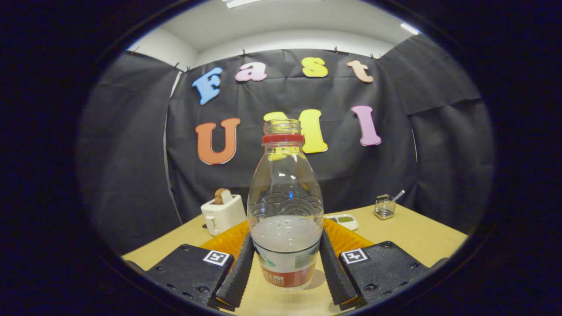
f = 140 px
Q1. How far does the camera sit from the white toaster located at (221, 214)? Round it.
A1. ~46 cm

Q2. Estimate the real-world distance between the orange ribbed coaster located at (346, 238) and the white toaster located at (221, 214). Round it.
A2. ~50 cm

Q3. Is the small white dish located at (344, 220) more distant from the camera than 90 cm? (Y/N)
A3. N

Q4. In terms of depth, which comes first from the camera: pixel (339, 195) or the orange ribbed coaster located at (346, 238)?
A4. The orange ribbed coaster located at (346, 238)

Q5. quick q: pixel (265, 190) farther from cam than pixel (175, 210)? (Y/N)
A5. N

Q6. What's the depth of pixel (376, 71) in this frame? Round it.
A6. ~77 cm

